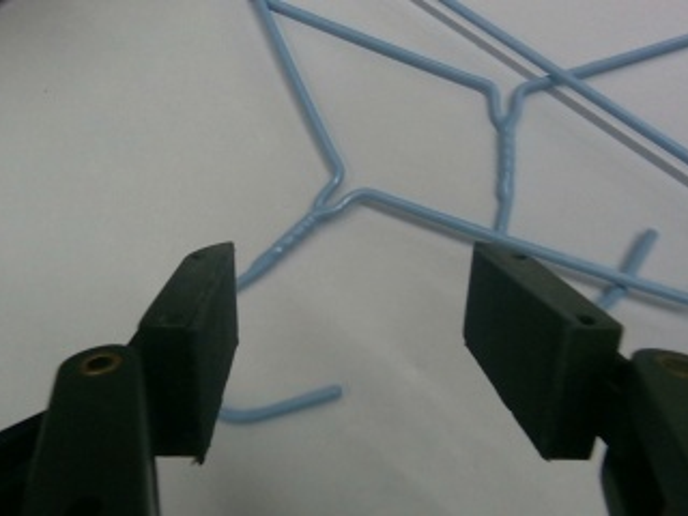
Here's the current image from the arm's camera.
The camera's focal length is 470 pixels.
the point at (469, 231) distance from viewpoint - 7 inches
the point at (504, 125) distance from viewpoint - 8 inches
the point at (469, 132) distance from viewpoint - 8 inches
the point at (99, 312) distance from viewpoint - 7 inches
the point at (145, 491) distance from viewpoint - 2 inches
